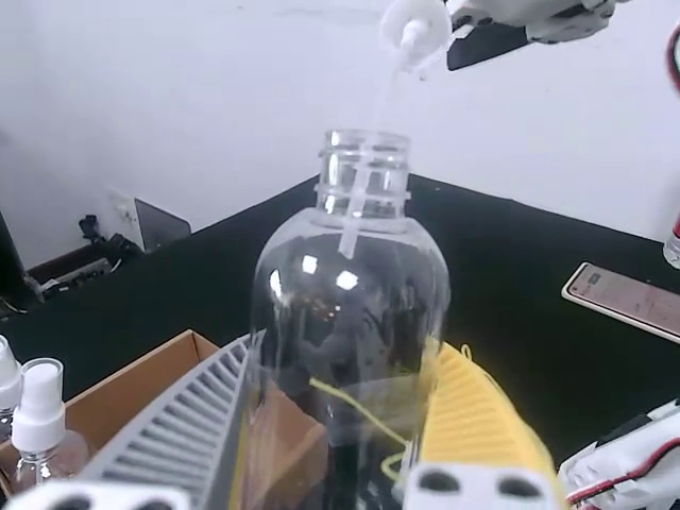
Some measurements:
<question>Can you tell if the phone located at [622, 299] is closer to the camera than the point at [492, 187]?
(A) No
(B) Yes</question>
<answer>B</answer>
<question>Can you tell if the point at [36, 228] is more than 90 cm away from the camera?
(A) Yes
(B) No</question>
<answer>A</answer>
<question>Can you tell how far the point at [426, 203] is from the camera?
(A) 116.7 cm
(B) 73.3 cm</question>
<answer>B</answer>
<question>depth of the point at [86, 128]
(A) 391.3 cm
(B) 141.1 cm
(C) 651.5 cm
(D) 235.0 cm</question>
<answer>B</answer>
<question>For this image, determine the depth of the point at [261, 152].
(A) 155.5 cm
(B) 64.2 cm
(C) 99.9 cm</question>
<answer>C</answer>
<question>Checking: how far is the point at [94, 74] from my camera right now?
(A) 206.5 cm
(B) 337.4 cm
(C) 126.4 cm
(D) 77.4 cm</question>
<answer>C</answer>
